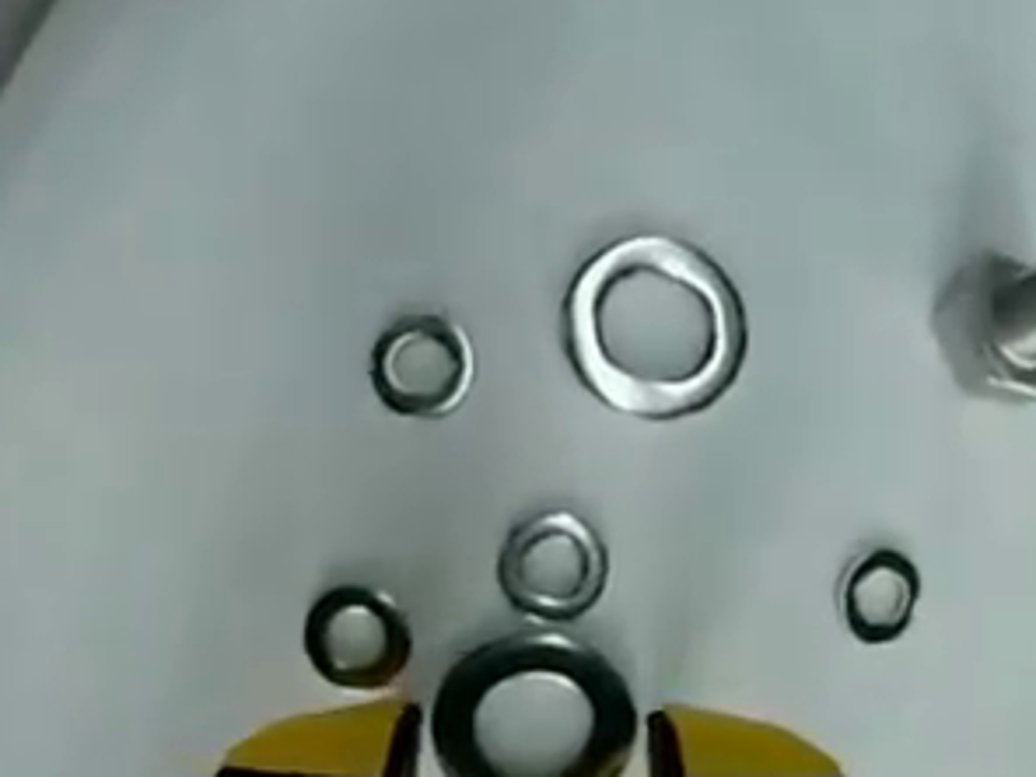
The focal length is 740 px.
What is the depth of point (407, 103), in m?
0.146
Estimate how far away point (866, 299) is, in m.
0.140
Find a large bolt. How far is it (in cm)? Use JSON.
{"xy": [1013, 320], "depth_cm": 11.9}
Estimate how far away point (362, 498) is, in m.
0.130
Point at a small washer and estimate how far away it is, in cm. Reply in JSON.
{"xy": [547, 530], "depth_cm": 12.9}
